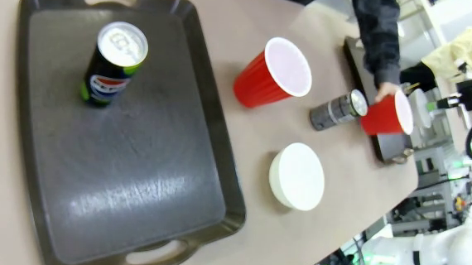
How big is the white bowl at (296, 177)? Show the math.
Real span: about 11.8 cm
Edge pixels: (296, 142), (296, 209)
Span in pixels = 209 - 142 = 67 px
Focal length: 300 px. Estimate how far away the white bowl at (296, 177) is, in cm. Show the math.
Distance = focal length * real span / span in pixels = 300 * 11.8 / 67 = 52.8 cm
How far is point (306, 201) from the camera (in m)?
0.507
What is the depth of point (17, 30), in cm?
30.1
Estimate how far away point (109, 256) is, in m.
0.347
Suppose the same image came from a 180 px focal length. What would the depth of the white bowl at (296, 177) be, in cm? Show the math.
Distance = focal length * real span / span in pixels = 180 * 11.8 / 67 = 31.7 cm
